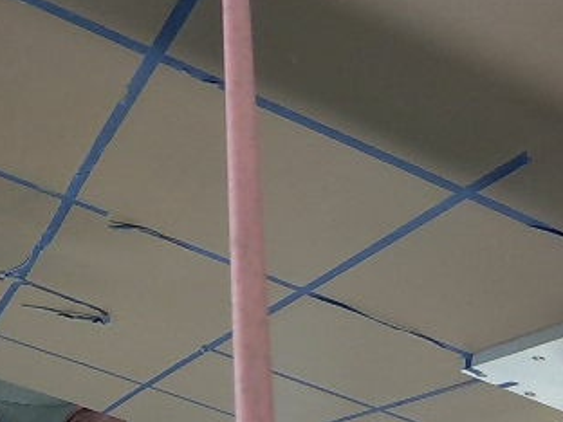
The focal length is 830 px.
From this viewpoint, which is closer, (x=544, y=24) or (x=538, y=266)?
(x=544, y=24)

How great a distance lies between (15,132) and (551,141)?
0.387 meters

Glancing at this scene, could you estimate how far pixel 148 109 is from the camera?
57.7 cm

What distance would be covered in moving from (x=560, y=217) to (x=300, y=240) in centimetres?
20.6

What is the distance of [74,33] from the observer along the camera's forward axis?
51.8cm

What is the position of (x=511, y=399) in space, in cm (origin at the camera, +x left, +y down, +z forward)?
(-25.2, 20.8, 94.7)

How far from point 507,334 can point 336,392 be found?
12.02 inches

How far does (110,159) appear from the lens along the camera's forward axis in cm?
64.7

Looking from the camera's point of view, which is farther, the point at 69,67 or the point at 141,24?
the point at 69,67

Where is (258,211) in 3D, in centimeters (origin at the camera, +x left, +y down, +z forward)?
(0.5, 0.0, 17.2)

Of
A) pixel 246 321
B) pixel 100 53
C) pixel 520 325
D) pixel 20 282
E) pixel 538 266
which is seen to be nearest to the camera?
pixel 246 321

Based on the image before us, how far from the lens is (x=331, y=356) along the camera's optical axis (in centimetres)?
93.9

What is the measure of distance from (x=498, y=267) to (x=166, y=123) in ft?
0.964

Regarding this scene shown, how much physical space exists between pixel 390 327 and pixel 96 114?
38.7 cm

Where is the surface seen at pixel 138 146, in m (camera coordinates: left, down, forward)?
(0.108, -0.048, 0.623)

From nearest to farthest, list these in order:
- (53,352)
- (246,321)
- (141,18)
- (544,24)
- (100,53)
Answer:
(246,321)
(544,24)
(141,18)
(100,53)
(53,352)

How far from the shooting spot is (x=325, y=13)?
0.466m

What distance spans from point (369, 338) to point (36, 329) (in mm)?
449

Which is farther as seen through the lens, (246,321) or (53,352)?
(53,352)

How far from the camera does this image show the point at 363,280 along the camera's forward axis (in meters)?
0.753

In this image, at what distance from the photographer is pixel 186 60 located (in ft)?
1.716

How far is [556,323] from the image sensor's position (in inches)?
29.72

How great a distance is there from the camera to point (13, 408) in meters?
2.209
